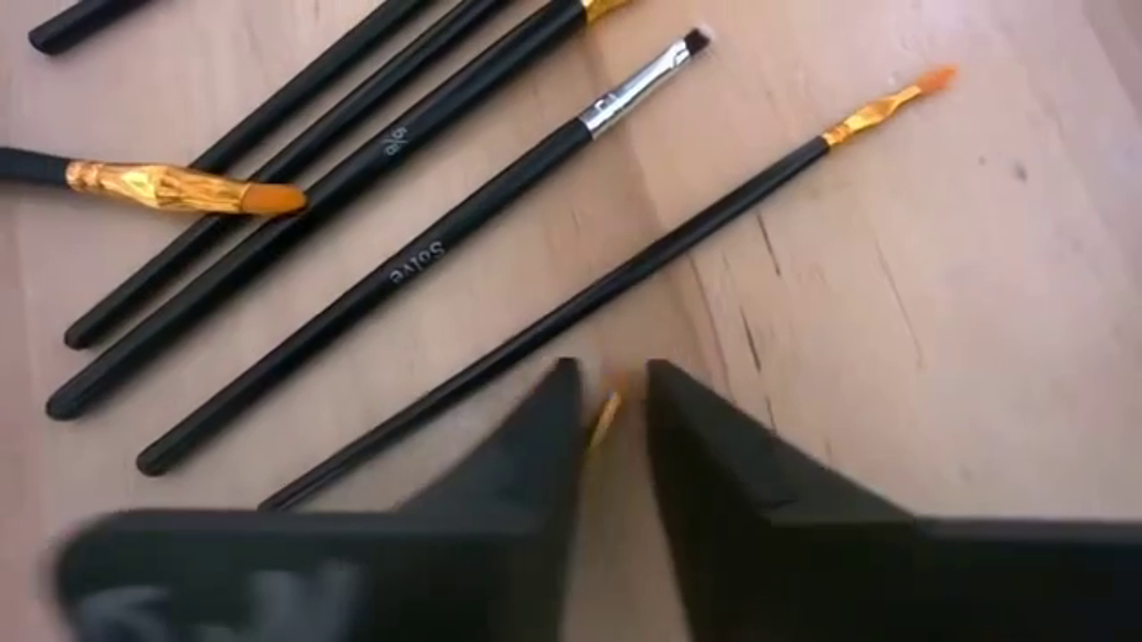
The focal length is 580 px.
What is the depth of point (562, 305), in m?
0.098
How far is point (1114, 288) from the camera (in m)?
0.106
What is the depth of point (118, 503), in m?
0.093
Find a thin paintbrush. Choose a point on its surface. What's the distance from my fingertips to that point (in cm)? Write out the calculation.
Where the fingertips would meet: at (622, 422), depth ≈ 10.9 cm
Thin paintbrush: at (438, 241), depth ≈ 9.8 cm
Forward = object depth - fingertip depth = 9.8 - 10.9 = -1.1 cm
Right of the fingertips ≈ -3.2 cm
Down from the fingertips ≈ -3.2 cm
Straight-line distance = sqrt(forward^2 + right^2 + down^2) = sqrt((-1.1)^2 + (-3.2)^2 + (-3.2)^2) = 4.7 cm
